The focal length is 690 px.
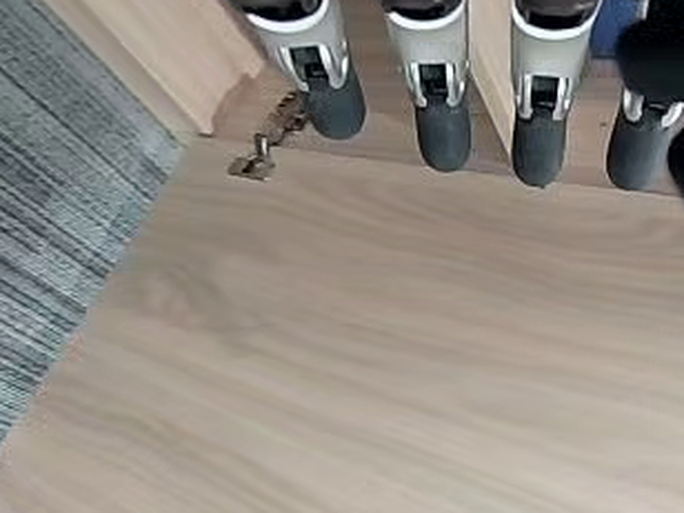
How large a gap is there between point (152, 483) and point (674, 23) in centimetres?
63.1

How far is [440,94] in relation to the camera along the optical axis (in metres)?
0.18

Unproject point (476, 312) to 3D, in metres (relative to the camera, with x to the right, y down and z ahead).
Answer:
(0.100, 0.041, 0.512)

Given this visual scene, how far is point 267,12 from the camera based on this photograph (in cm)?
14.8

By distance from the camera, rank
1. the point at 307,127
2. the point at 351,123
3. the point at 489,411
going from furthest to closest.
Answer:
the point at 307,127
the point at 489,411
the point at 351,123

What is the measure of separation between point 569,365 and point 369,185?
0.836ft

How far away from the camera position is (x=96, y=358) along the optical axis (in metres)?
0.73

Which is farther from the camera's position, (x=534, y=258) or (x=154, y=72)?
(x=154, y=72)

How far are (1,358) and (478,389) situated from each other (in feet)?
1.59

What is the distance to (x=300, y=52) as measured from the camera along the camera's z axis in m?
0.17

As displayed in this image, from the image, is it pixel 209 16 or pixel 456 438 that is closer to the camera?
pixel 456 438

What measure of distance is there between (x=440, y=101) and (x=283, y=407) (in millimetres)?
437

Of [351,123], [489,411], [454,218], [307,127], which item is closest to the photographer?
[351,123]

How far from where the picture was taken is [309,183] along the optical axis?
0.67 metres

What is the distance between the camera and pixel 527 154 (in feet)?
0.60

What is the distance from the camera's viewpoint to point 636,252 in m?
0.46

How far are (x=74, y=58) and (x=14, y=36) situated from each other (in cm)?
5.2

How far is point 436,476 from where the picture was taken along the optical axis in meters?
0.47

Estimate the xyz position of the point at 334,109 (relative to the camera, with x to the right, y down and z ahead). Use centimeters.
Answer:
(-0.1, -3.7, 18.7)

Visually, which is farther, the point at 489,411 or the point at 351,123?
the point at 489,411

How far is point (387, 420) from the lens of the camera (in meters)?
0.52

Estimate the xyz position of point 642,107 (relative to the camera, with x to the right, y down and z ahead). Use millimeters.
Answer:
(63, -32, 141)

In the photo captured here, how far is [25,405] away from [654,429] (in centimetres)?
61.7
